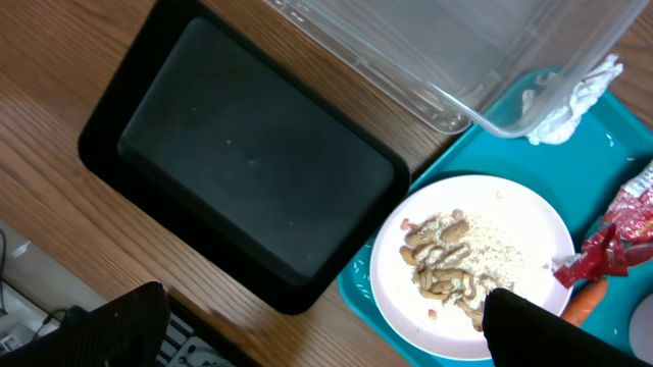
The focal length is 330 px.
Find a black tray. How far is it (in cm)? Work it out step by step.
Location: (214, 141)
Edges: (120, 67), (356, 250)
Apparent size = sqrt((356 - 120)^2 + (250 - 67)^2) = 299 px
Actual size: about 27.2 cm
Depth = focal length * actual size / apparent size = 330 * 27.2 / 299 = 30.0 cm
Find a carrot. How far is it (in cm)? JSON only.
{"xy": [584, 304], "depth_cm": 30.9}
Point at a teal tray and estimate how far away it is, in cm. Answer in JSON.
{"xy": [576, 171], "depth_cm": 30.6}
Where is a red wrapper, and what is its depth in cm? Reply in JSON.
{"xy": [617, 249], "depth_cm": 29.5}
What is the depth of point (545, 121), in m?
0.273
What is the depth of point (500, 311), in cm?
8.8
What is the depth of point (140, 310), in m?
0.082
